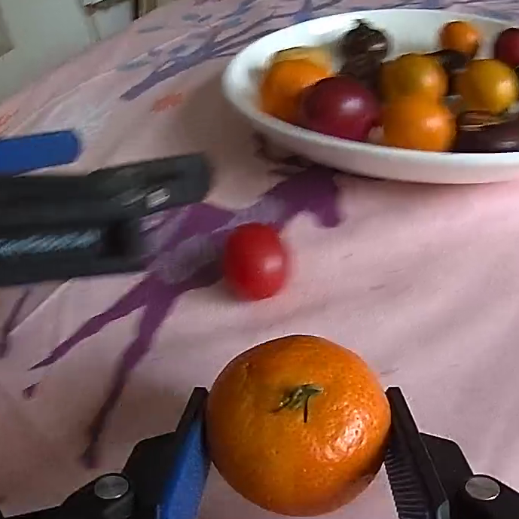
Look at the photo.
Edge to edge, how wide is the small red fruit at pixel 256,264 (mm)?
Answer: roughly 27 millimeters
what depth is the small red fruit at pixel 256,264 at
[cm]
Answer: roughly 17.8 centimeters
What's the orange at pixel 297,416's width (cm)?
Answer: roughly 4.1 centimeters
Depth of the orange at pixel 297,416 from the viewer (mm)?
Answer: roughly 93 millimeters
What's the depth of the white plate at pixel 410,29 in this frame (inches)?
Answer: roughly 13.6 inches
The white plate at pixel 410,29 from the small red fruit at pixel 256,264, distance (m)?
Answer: roughly 0.291 meters
